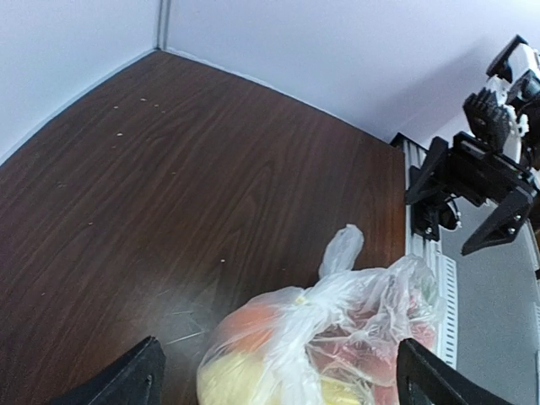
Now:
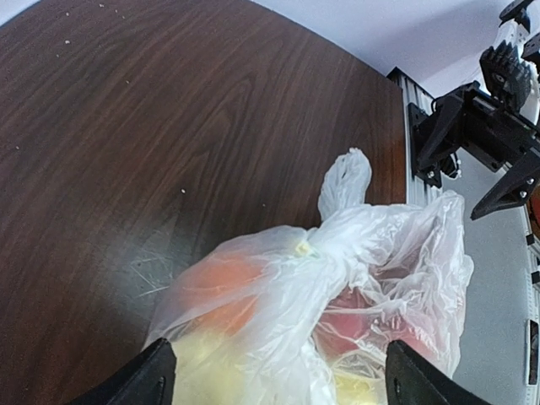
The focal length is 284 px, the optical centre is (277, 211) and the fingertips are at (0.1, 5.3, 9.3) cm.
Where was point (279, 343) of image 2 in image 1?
[282, 352]
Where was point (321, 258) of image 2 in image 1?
[311, 306]
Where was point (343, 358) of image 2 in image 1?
[328, 368]
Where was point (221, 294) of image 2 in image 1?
[250, 327]
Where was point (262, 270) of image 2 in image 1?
[275, 313]
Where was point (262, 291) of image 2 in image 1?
[274, 325]
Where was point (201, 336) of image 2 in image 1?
[240, 350]
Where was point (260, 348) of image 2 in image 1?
[271, 354]
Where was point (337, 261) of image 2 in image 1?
[323, 308]
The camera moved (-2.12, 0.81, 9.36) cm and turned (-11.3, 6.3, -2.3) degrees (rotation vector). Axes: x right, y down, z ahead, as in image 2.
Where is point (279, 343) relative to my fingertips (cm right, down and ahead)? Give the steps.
Match in image 1: (282, 352)
Lens distortion: too large to triangulate
Depth ~ 11.0 cm
Right of the camera ~ 0.1 cm
Down from the camera ~ 5.5 cm
From the fingertips = (right, down, depth) - fingertips = (0.1, 5.5, 11.0) - (0.1, 5.3, 9.3) = (0.0, 0.2, 1.7) cm
Between the fingers? maybe
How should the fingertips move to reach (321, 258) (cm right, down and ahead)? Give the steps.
Match in image 1: (311, 306)
Lens distortion: small
With the camera's turn undone = (311, 306) rotated by (11.3, -6.3, 2.3) degrees = (276, 247)
Parallax in x = 276 - 321 = -45 px
Pixels from centre = 276 - 277 = -1 px
Depth = (focal length * move right - pixels from centre * move ahead) / parallax = (284 * (-2.12) - (-1) * 9.36) / (-45) = (-602.08 - (-9.36)) / (-45) = -592.72 / (-45) = 13.2 cm
Right of the camera = (x - centre x) * depth / focal length = (321 - 277) * 13.2 / 284 = 2.0 cm
Down from the camera = (y - centre y) * depth / focal length = (258 - 211) * 13.2 / 284 = 2.2 cm
From the fingertips = (right, down, depth) - fingertips = (2.0, 2.2, 13.2) - (0.1, 5.3, 9.3) = (1.9, -3.1, 3.9) cm
Between the fingers? no
